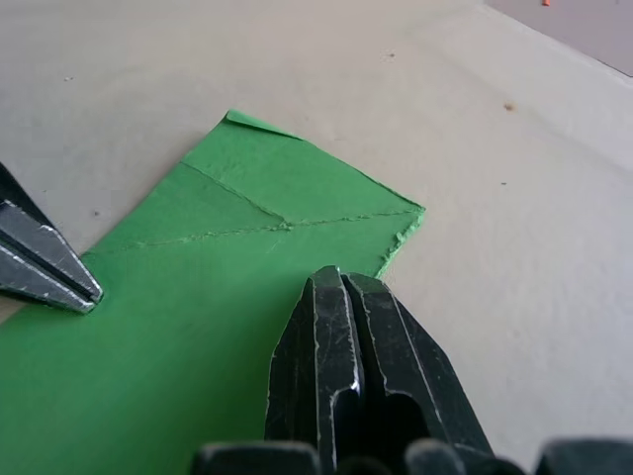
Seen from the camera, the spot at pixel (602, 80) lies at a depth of 16 cm.
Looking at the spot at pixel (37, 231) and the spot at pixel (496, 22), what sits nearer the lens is the spot at pixel (37, 231).
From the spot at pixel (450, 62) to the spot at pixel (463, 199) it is 7 cm.
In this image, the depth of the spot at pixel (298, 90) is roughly 15 cm.
